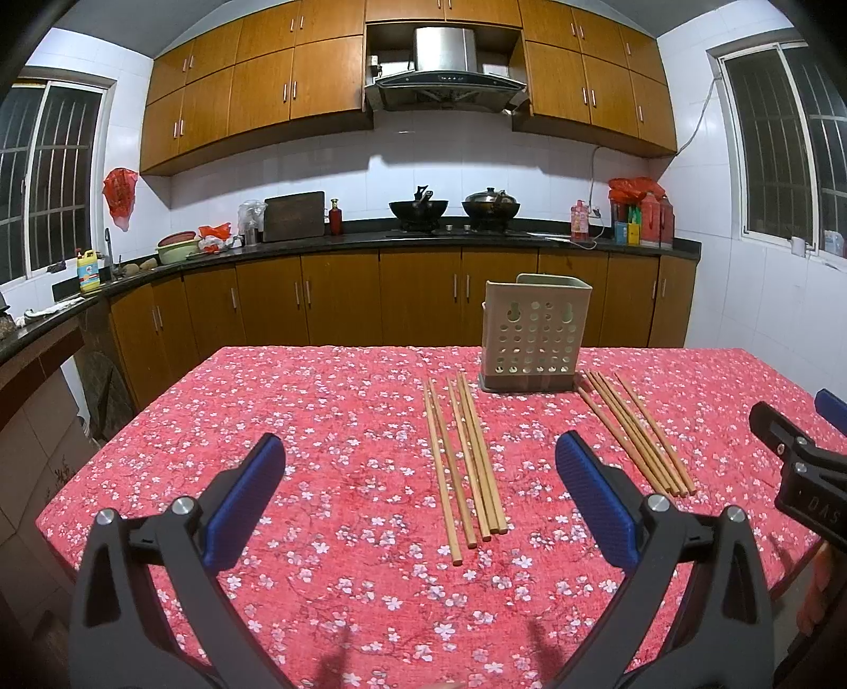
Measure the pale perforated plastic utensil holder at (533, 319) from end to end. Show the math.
Actual span ≈ 16.0 cm
Endpoints: (533, 391), (538, 274)
Span in pixels = √((538 - 533)² + (391 - 274)²) = 117 px
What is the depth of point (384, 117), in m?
1.710
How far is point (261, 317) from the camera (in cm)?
155.5
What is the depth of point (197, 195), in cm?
180.7
